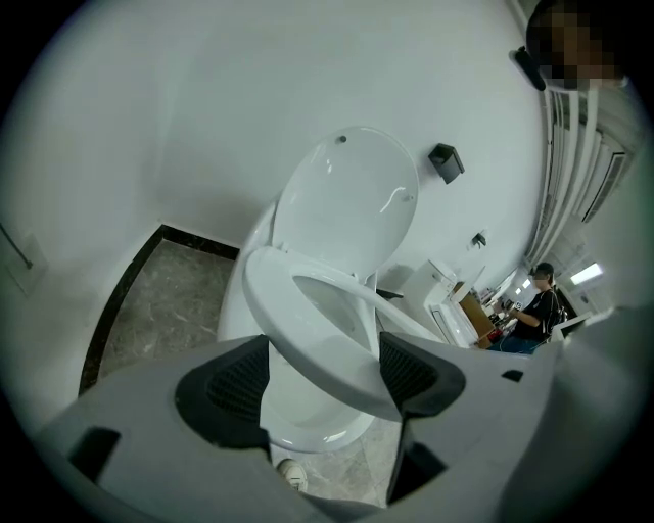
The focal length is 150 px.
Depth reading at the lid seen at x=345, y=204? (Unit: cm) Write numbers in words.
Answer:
thirty-nine centimetres
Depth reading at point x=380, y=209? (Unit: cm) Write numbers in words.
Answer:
forty-one centimetres
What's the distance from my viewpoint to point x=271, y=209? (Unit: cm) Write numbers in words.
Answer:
thirty-four centimetres
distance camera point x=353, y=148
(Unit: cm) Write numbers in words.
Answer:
thirty-one centimetres
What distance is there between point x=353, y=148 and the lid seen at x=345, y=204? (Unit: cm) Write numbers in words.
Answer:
fourteen centimetres
